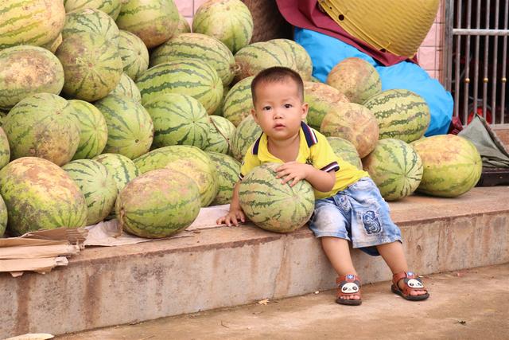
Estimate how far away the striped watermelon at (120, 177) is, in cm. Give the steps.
Edge pixels: (100, 154), (113, 217)
Real size: about 34.8 cm
Size in the image = sqrt((113 - 100)^2 + (217 - 154)^2) = 64 px
Focal length: about 810 px
Distance from the camera = focal length * real size / size in the image = 810 * 34.8 / 64 = 440.4 cm
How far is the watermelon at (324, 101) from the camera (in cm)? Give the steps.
Edge pixels: (318, 82), (319, 130)
Real size: about 32.2 cm
Size in the image = sqrt((319 - 318)^2 + (130 - 82)^2) = 48 px
Distance from the camera = focal length * real size / size in the image = 810 * 32.2 / 48 = 543.4 cm
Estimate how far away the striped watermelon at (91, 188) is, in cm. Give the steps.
Edge pixels: (77, 159), (102, 220)
Real size: about 33.8 cm
Size in the image = sqrt((102 - 77)^2 + (220 - 159)^2) = 66 px
Distance from the camera = focal length * real size / size in the image = 810 * 33.8 / 66 = 414.8 cm
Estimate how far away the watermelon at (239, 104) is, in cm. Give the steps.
Edge pixels: (238, 81), (236, 126)
Real size: about 30.3 cm
Size in the image = sqrt((238 - 236)^2 + (126 - 81)^2) = 45 px
Distance from the camera = focal length * real size / size in the image = 810 * 30.3 / 45 = 545.4 cm
